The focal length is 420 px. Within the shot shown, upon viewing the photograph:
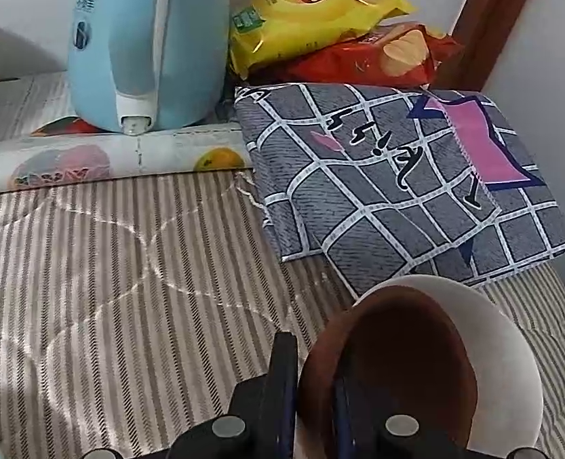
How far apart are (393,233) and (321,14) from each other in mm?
237

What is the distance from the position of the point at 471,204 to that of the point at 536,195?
0.08m

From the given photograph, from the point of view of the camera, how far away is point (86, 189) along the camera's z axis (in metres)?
0.29

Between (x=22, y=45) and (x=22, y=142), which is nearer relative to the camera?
(x=22, y=142)

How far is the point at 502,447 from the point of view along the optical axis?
6.90 inches

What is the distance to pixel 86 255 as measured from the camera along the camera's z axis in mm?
254

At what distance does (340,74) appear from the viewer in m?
0.36

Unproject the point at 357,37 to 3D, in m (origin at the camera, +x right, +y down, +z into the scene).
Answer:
(0.070, -0.185, 0.366)

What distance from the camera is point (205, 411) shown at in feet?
0.68

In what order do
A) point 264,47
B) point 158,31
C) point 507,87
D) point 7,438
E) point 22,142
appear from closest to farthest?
point 7,438
point 158,31
point 22,142
point 264,47
point 507,87

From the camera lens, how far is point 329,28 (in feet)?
1.16

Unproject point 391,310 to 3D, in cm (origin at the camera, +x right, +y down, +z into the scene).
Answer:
(3.4, 2.6, 12.8)

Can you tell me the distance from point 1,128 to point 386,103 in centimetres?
34.5

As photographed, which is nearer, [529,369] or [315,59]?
[529,369]

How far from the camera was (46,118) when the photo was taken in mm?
334

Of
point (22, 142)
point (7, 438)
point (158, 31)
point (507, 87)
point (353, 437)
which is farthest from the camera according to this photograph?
point (507, 87)

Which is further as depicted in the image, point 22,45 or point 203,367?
point 22,45

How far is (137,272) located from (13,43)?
32.0 cm

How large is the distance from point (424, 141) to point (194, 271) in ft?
0.68

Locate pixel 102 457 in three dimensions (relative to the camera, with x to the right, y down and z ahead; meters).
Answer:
(-0.036, 0.044, 0.067)

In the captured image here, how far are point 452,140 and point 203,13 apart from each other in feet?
0.74

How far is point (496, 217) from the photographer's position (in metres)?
0.32

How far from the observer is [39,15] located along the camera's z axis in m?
0.34
